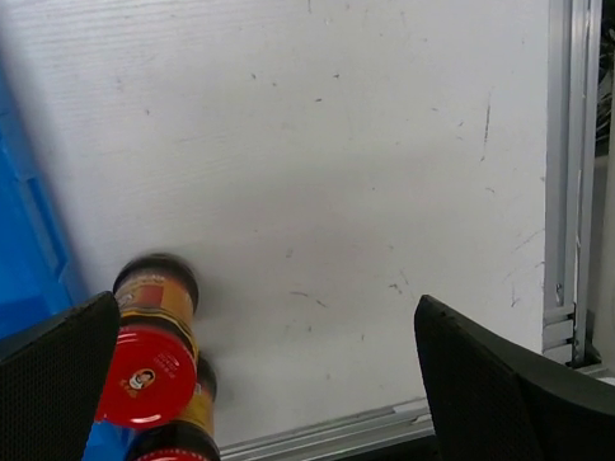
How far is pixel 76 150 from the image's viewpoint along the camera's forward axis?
1.183 feet

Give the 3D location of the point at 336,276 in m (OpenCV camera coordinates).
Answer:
(0.025, 0.040, 0.434)

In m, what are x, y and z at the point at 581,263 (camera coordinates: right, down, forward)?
(0.274, 0.033, 0.507)

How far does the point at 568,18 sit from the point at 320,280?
29.5cm

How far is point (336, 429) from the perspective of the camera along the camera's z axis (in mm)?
487

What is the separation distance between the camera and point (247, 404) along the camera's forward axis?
1.499 ft

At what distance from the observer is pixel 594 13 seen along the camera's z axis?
0.427 meters

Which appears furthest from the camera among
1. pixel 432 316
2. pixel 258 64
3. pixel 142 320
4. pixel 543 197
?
pixel 543 197

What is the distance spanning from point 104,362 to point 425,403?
42.4 cm

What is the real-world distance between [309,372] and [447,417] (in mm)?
353

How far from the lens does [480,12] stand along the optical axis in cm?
38.9

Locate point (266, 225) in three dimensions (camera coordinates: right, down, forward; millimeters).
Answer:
(-34, -4, 407)

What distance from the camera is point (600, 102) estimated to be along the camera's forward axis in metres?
0.473

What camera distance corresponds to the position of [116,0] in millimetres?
337

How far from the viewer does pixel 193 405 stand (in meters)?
0.351

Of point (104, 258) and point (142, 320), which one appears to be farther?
point (104, 258)

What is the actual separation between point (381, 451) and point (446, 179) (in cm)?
28.0

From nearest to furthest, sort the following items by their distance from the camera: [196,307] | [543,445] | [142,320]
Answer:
[543,445]
[142,320]
[196,307]

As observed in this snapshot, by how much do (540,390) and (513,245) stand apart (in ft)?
1.339

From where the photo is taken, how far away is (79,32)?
1.109 ft

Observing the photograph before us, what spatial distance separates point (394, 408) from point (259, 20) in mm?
373

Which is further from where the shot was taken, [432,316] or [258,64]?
[258,64]

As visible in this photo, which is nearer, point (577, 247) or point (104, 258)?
point (104, 258)
